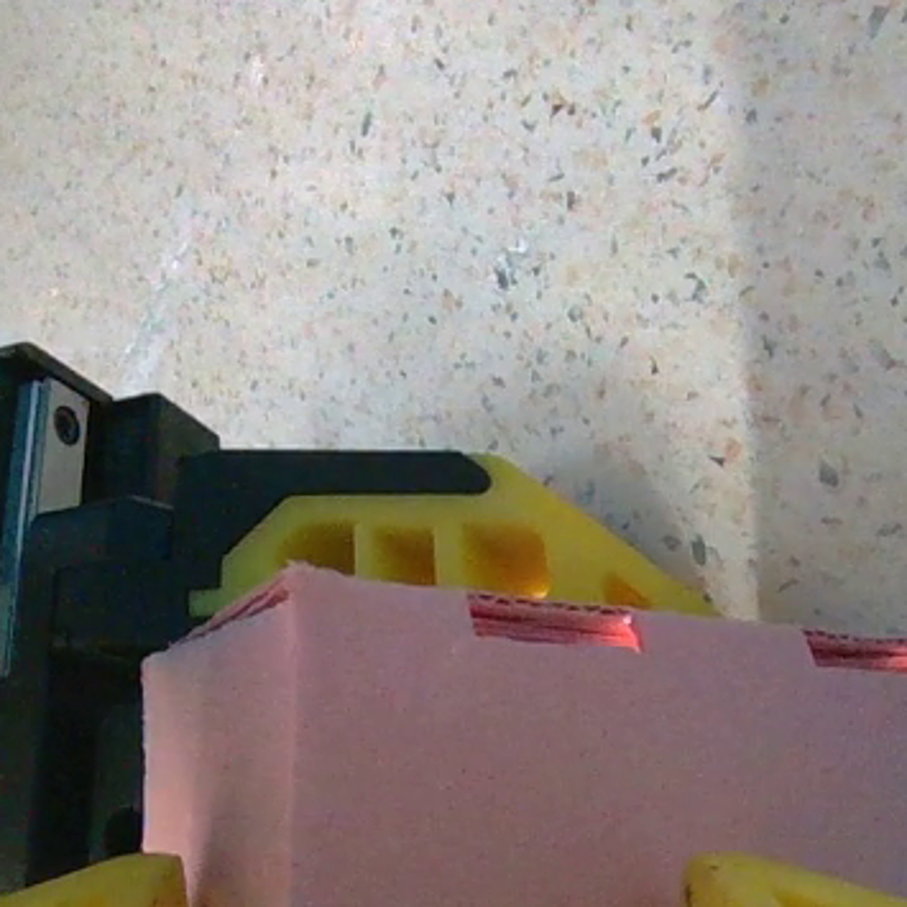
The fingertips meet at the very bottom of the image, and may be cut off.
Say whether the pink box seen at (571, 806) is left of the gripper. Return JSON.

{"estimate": false}

